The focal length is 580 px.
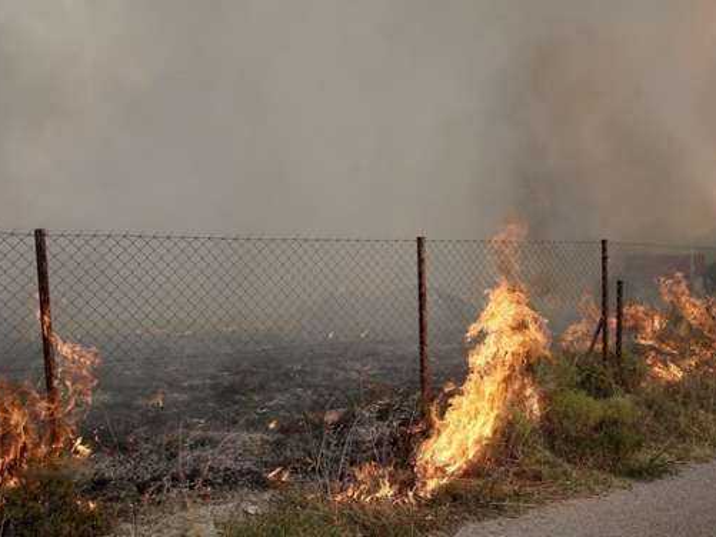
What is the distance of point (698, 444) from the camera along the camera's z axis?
720cm

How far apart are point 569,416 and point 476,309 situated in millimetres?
21014

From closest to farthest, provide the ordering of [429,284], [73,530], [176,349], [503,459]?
[73,530] < [503,459] < [176,349] < [429,284]

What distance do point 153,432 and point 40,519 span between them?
11.2ft

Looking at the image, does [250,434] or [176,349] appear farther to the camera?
[176,349]

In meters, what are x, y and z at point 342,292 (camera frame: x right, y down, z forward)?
(-0.95, 1.41, 34.71)

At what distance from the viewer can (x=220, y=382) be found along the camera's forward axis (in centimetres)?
1162

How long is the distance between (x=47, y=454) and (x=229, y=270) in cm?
3679

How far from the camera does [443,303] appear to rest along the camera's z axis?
26.9 meters

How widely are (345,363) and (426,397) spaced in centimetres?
777

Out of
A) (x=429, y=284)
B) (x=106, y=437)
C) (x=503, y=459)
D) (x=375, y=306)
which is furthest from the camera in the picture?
(x=429, y=284)

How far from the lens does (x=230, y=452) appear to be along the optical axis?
6.63 metres

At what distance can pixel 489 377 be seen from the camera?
6.60m

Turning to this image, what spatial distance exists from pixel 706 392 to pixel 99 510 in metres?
8.10

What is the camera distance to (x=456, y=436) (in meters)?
6.08

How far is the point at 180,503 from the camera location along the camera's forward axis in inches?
203

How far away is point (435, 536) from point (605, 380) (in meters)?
4.92

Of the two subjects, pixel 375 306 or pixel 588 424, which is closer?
pixel 588 424

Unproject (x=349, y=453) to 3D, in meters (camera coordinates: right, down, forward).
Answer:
(-0.10, 2.01, 6.34)

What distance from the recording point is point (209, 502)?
17.2 feet

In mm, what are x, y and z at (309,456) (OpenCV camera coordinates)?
(-547, 2108, 6535)

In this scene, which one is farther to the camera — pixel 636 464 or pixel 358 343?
pixel 358 343

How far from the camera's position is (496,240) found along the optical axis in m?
8.39
